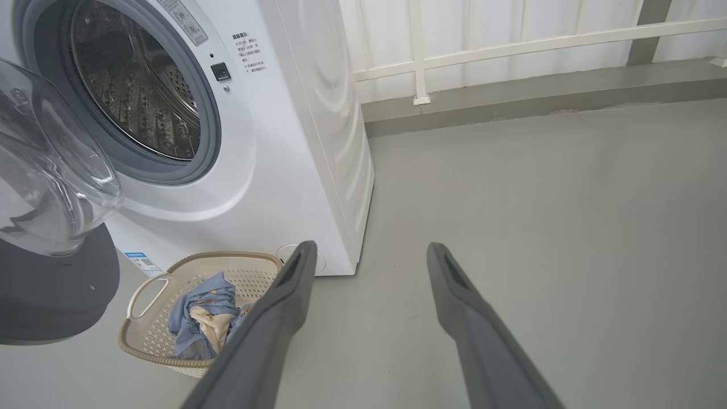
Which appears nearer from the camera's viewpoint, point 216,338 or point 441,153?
point 216,338

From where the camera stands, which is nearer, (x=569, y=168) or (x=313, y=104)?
(x=313, y=104)

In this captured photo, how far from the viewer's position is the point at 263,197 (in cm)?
49.5

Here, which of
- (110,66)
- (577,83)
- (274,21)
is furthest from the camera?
(577,83)

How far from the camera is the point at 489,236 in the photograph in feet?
2.066

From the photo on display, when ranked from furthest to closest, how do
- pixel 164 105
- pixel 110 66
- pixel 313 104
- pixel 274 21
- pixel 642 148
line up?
pixel 642 148 → pixel 164 105 → pixel 110 66 → pixel 313 104 → pixel 274 21

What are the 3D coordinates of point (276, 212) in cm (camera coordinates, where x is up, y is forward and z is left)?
(-1.7, 51.3, 15.7)

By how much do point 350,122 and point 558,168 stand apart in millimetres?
581

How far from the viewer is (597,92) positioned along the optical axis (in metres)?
0.944

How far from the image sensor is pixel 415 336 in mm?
489

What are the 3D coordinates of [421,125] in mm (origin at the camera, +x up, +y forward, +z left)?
(309, 1120, -230)

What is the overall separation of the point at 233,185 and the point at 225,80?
0.603 feet

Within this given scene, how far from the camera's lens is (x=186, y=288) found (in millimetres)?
597

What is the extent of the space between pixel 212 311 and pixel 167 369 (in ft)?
0.604

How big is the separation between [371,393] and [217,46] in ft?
1.776

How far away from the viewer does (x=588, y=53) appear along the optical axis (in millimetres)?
1068

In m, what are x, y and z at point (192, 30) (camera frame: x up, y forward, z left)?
(0.222, 0.355, 0.219)

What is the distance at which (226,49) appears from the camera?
0.348 meters

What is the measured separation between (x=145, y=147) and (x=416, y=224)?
0.614 meters

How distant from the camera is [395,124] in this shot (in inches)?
44.50

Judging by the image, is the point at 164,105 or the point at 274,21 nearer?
the point at 274,21

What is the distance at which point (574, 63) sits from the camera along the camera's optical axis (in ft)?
3.610

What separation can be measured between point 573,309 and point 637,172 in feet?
1.543
